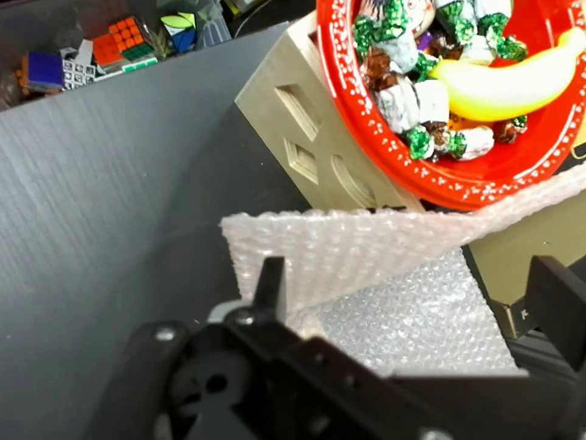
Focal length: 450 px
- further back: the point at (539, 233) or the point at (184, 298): The point at (539, 233)
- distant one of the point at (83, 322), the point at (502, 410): The point at (83, 322)
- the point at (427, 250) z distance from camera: 21.0cm
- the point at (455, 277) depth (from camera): 42.8cm
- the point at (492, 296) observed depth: 56.5cm
